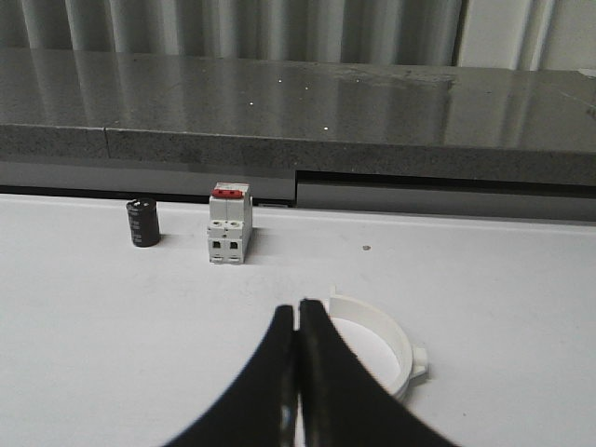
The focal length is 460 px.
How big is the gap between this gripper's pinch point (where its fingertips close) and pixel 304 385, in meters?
0.03

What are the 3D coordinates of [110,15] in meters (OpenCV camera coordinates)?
(-0.414, -0.442, 1.037)

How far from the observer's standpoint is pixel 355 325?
398 mm

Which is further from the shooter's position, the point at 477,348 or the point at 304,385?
the point at 477,348

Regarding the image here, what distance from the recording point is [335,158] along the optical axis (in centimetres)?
54.8

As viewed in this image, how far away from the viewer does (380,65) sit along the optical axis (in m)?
1.01

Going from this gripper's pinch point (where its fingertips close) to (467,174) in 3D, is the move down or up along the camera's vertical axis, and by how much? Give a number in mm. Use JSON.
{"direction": "up", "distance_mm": 77}

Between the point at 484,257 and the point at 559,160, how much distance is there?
14.5cm

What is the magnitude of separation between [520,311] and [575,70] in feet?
2.77

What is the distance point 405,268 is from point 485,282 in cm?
7.8

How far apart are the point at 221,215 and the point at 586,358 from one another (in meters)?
0.34

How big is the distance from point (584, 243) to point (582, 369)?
0.741 feet

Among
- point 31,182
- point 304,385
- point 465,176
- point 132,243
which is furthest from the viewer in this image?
point 31,182

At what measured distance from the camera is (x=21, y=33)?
41.83 inches

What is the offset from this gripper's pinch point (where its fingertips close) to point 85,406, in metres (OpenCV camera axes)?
(-0.146, 0.100, 0.199)

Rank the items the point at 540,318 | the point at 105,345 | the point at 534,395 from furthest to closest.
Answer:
the point at 540,318 > the point at 105,345 > the point at 534,395

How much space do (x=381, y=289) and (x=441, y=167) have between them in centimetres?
18.3

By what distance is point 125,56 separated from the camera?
101.4 cm

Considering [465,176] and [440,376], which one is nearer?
[440,376]

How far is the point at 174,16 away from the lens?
1.01 metres

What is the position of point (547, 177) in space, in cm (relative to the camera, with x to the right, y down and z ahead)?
(29.3, -4.1, 53.8)

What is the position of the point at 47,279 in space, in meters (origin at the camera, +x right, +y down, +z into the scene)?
(-0.238, 0.065, 0.446)

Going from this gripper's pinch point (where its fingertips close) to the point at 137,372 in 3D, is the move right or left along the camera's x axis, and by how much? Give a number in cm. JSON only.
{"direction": "left", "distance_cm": 12.1}

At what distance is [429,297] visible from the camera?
0.44 metres

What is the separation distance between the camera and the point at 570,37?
3.286 feet

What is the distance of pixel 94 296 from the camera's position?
42.4 centimetres

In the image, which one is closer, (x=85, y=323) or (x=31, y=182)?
(x=85, y=323)
